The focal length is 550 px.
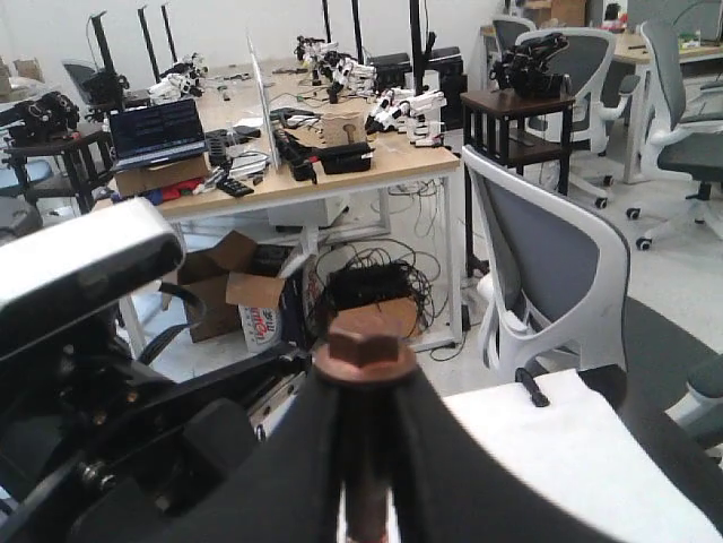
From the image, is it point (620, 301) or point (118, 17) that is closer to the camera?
point (620, 301)

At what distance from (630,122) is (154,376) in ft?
10.980

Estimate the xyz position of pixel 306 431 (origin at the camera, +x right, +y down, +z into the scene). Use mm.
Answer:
(-9, 29, 87)

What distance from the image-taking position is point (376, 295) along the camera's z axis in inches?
85.82

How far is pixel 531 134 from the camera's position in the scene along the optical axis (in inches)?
90.53

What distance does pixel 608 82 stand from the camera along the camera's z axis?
315.8cm

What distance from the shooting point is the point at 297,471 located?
2.99 inches

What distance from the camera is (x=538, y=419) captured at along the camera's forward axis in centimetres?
77.9

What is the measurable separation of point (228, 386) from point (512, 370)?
110.7cm

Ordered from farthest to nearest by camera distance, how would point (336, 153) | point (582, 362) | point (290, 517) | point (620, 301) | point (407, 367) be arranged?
point (336, 153) > point (582, 362) > point (620, 301) > point (407, 367) > point (290, 517)

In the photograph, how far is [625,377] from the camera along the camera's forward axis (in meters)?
0.837

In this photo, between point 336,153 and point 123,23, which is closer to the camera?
point 336,153

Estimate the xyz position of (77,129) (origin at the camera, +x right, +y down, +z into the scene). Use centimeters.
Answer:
(-125.9, -51.3, 246.1)

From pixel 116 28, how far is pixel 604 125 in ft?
12.662

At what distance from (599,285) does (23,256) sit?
35.43 inches

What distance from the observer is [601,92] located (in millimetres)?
2984

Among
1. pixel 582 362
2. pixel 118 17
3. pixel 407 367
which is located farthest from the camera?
pixel 118 17

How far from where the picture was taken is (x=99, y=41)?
2.341 meters

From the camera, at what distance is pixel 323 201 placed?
10.679 feet

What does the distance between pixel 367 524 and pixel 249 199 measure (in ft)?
5.649

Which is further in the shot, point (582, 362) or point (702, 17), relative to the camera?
point (702, 17)

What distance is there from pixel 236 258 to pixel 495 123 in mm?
1138

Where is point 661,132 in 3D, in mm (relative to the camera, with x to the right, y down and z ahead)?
(1331, -505, 2494)
